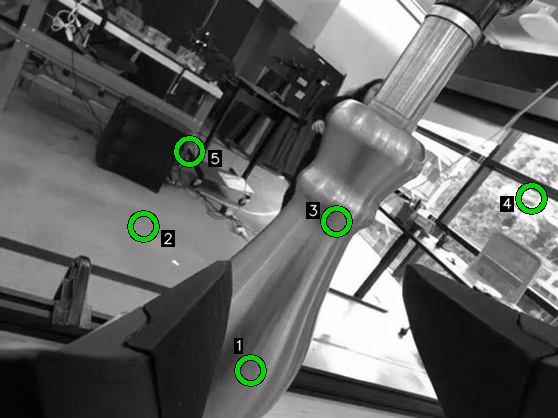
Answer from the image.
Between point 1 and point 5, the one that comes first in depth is point 1.
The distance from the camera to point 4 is 3.60m.
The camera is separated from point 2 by 2.18m.
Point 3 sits 0.14m from the camera.
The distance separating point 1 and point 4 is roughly 4.25m.
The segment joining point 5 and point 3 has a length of 3.18m.
